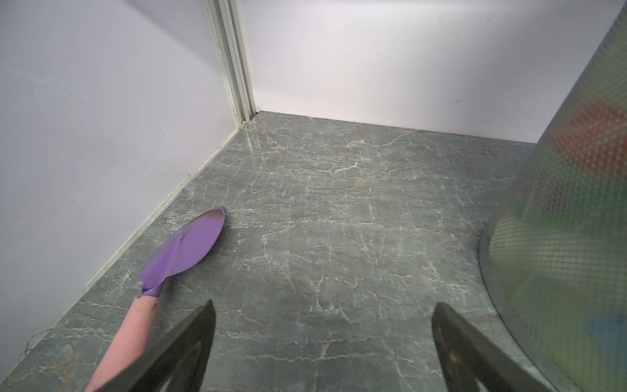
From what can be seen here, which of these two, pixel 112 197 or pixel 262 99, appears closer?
pixel 112 197

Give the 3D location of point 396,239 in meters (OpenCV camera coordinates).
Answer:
(0.085, 0.047, 0.236)

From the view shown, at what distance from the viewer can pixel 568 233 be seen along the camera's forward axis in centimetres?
12.9

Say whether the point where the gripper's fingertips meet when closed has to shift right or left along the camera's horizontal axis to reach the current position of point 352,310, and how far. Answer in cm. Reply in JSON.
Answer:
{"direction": "right", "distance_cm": 3.0}

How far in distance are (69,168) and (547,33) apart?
1.934 feet

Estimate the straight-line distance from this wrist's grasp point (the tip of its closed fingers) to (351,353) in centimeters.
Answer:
10.0

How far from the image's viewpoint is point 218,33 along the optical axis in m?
0.372

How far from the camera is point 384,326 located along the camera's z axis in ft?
0.587

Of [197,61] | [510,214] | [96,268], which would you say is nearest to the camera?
[510,214]

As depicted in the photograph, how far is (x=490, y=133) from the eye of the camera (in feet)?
1.276

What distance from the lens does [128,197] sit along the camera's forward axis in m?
0.276

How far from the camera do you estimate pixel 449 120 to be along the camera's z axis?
393 mm

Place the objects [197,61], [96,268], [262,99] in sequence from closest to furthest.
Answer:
[96,268] < [197,61] < [262,99]

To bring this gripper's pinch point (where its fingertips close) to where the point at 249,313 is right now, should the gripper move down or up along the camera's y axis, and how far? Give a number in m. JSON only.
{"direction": "down", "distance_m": 0.045}

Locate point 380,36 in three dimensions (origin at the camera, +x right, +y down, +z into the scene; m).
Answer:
(0.098, -0.228, 0.345)

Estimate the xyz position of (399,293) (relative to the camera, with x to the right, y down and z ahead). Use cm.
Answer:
(7.3, 8.4, 19.7)

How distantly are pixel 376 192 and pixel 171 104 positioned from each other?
0.310 meters

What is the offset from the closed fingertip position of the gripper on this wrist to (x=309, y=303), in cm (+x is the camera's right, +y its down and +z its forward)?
(-0.6, 4.0, 9.8)

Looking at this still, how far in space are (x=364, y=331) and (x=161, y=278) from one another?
6.69 inches

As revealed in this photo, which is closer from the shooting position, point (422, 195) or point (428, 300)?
point (428, 300)

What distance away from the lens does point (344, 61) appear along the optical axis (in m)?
0.379

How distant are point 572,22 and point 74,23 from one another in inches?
22.45

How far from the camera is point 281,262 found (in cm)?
22.0

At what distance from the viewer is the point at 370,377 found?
157 mm

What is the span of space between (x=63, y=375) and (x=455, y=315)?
26.2 centimetres

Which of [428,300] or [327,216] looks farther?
[327,216]

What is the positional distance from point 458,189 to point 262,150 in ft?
0.937
